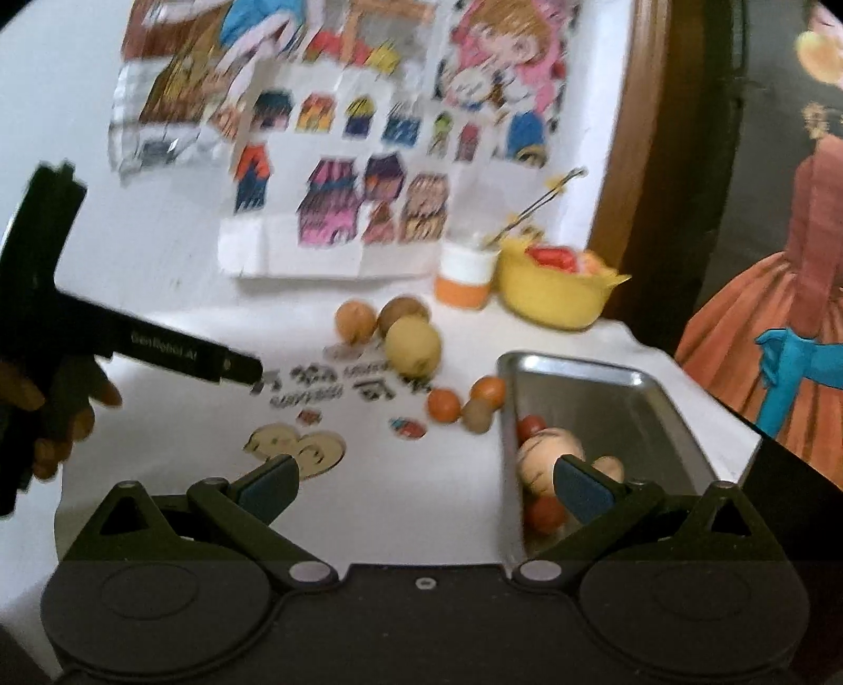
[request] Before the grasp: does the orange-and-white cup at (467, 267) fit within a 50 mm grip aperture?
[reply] no
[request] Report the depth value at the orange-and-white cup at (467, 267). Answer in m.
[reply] Looks like 0.529 m.
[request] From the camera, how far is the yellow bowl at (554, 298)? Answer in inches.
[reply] Roughly 20.6 in from the viewpoint.
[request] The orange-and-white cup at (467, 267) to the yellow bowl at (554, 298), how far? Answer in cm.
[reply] The distance is about 13.0 cm.
